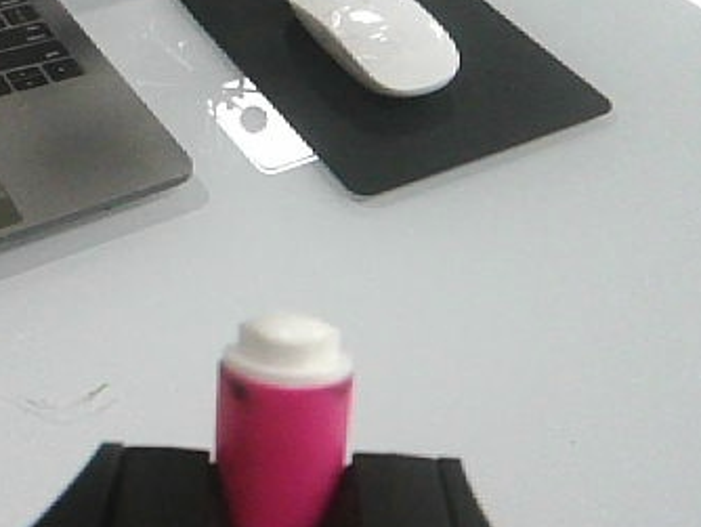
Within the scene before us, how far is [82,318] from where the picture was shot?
0.416 m

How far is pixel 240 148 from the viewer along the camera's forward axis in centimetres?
50.5

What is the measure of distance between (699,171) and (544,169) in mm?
78

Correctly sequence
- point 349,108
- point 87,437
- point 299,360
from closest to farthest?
1. point 299,360
2. point 87,437
3. point 349,108

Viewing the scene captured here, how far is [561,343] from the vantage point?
436 mm

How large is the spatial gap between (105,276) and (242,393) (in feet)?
1.120

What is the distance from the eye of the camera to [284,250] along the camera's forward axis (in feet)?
1.498

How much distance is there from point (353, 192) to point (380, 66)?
0.080m

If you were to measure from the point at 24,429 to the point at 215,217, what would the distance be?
13.8 centimetres

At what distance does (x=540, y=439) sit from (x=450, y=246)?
0.352ft

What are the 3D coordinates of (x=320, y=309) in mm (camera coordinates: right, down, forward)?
(-13, 20, 434)

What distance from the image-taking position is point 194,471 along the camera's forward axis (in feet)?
0.359

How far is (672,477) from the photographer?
1.293ft

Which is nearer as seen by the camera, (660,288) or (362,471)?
(362,471)

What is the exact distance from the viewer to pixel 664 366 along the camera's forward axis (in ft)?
1.424

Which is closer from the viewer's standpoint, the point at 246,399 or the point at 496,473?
the point at 246,399

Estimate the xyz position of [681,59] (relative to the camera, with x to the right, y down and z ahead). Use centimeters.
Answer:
(18.5, -11.4, 60.0)

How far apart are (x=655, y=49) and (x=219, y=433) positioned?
547mm

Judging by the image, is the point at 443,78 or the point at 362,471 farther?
the point at 443,78

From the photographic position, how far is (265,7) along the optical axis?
593 millimetres

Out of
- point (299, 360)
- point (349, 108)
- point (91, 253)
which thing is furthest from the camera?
point (349, 108)

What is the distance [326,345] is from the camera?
108 millimetres

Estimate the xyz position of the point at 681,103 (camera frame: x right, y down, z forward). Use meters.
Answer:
(0.175, -0.085, 0.568)
